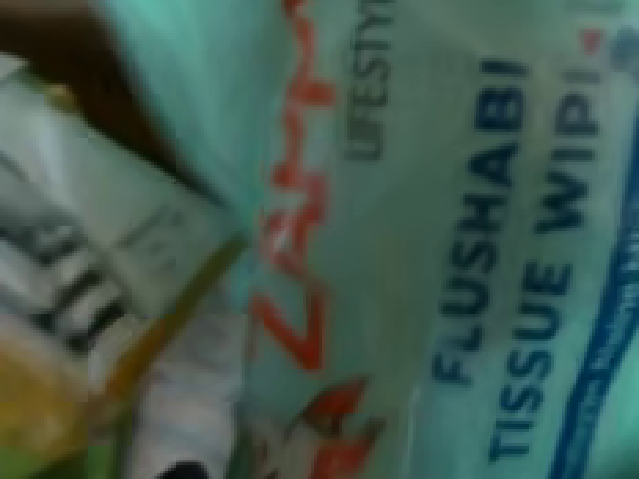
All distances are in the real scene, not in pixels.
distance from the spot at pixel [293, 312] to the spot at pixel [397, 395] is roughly 1 cm
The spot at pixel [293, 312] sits 7 cm from the camera.
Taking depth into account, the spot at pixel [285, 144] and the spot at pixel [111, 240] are 2 cm apart.
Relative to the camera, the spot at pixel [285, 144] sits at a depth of 7 cm.
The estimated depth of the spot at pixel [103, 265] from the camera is 8 cm.
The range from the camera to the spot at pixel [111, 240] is 8 cm.
